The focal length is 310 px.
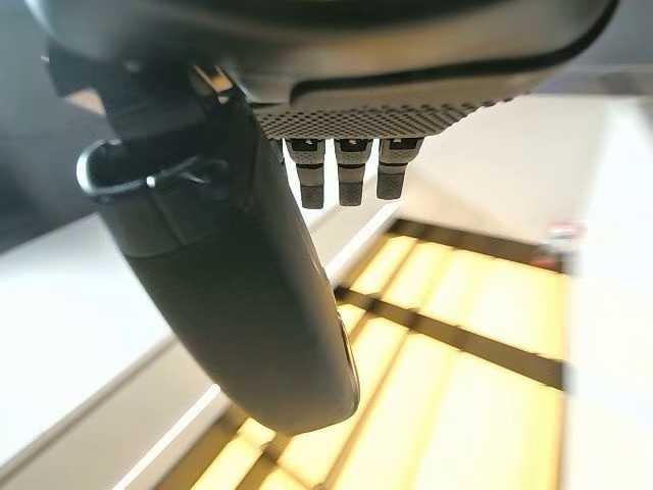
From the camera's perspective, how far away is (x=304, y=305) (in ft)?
0.21

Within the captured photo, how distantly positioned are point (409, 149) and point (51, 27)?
0.13 m

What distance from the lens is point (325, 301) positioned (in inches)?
2.89

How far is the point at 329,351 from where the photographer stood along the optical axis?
7.5 cm

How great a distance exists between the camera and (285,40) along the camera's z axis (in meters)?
0.05

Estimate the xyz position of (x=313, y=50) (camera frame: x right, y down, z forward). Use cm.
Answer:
(-0.2, -3.2, 4.9)

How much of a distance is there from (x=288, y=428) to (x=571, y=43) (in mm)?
103

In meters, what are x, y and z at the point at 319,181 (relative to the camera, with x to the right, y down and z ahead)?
(-0.003, -0.041, 0.170)

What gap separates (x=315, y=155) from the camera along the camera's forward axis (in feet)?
0.46

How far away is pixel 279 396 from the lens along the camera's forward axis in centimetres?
7.6

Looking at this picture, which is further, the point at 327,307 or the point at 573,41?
the point at 327,307

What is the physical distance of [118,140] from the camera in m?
0.06

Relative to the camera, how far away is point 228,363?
0.07m

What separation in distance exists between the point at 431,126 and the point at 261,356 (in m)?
0.07

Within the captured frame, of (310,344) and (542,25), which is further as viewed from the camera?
(310,344)

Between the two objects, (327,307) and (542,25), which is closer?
(542,25)

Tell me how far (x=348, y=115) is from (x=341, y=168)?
0.09 meters

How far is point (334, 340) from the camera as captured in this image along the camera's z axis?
0.249ft

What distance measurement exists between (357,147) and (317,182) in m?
0.04

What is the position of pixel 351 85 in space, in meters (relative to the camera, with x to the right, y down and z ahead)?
(0.005, -0.032, 0.058)

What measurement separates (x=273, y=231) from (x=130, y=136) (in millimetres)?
27
